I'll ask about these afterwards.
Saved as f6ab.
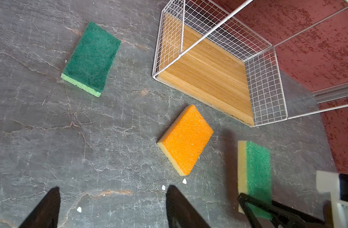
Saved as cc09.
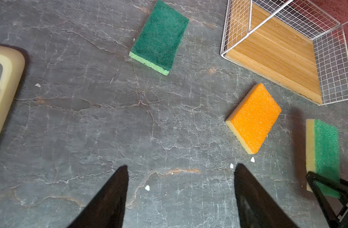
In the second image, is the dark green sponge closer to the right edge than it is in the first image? yes
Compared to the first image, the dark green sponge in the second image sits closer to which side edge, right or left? right
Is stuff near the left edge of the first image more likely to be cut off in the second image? no
